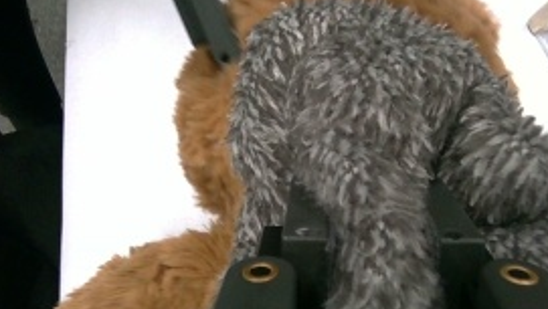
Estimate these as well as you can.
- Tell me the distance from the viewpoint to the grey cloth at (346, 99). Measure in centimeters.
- About 9.3 cm from the camera.
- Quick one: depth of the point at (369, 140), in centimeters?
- 8.7 cm.
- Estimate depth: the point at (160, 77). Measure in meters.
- Depth: 0.281 m.
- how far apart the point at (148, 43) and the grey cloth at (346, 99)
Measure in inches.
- My estimate is 9.1 in.
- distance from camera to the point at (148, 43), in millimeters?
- It's 296 mm away.
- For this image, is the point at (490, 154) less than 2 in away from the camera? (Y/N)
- N
